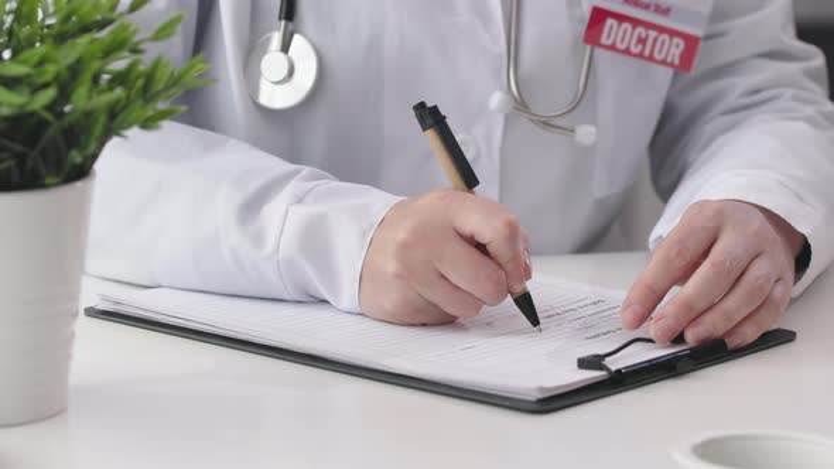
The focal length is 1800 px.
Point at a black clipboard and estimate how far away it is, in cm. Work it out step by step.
Pixel: (458, 393)
Edge pixels: (91, 314), (786, 342)
Apparent size = √((786 − 91)² + (342 − 314)²) = 696 px
Physical size ≈ 33.3 cm
Distance = focal length × physical size / apparent size = 1800 × 33.3 / 696 = 86.1 cm
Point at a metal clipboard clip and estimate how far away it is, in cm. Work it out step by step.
Pixel: (655, 363)
Edge pixels: (577, 366), (728, 351)
Apparent size = √((728 − 577)² + (366 − 351)²) = 152 px
Physical size ≈ 7.6 cm
Distance = focal length × physical size / apparent size = 1800 × 7.6 / 152 = 90.0 cm
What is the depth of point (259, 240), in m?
1.016
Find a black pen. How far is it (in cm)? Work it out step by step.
Pixel: (462, 178)
Edge pixels: (423, 102), (539, 331)
Apparent size = √((539 − 423)² + (331 − 102)²) = 257 px
Physical size ≈ 13.6 cm
Distance = focal length × physical size / apparent size = 1800 × 13.6 / 257 = 95.3 cm
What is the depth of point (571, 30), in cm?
120.4
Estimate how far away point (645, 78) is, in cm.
124.8
